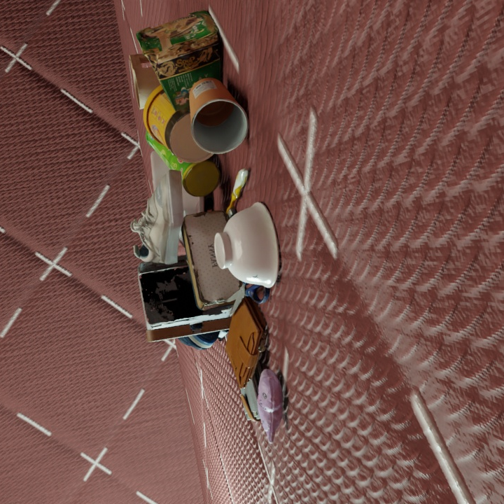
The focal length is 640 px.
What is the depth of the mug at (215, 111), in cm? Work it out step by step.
Opposite edges: (215, 78), (215, 154)
Actual size across the view ≈ 10.8 cm
Size in the image = 154 - 78 = 76 px
Distance = focal length * actual size / size in the image = 640 * 10.8 / 76 = 90.9 cm
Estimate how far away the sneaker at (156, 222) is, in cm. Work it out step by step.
Opposite edges: (167, 170), (153, 263)
Actual size across the view ≈ 16.6 cm
Size in the image = sqrt((167 - 153)^2 + (263 - 170)^2) = 94 px
Distance = focal length * actual size / size in the image = 640 * 16.6 / 94 = 113.0 cm
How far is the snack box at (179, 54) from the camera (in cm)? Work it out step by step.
Opposite edges: (139, 30), (185, 109)
Actual size across the view ≈ 14.3 cm
Size in the image = sqrt((185 - 139)^2 + (109 - 30)^2) = 91 px
Distance = focal length * actual size / size in the image = 640 * 14.3 / 91 = 100.6 cm
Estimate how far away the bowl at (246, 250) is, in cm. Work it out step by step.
Opposite edges: (255, 202), (255, 285)
Actual size across the view ≈ 11.3 cm
Size in the image = 285 - 202 = 83 px
Distance = focal length * actual size / size in the image = 640 * 11.3 / 83 = 87.1 cm
